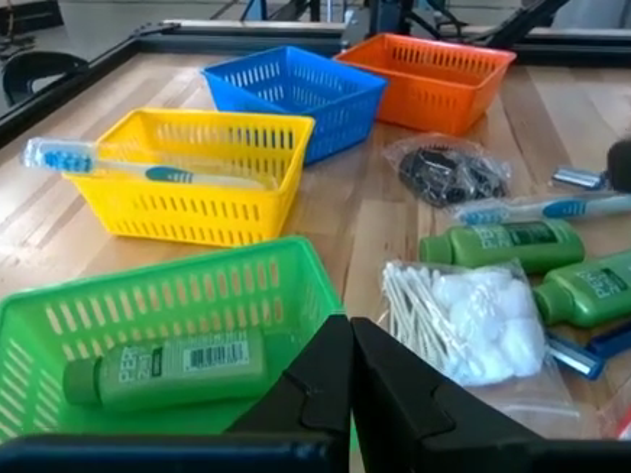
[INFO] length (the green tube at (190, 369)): 98 millimetres
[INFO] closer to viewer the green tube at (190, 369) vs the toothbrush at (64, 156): the green tube
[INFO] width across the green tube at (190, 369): 31 millimetres
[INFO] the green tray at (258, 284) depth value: 254 millimetres
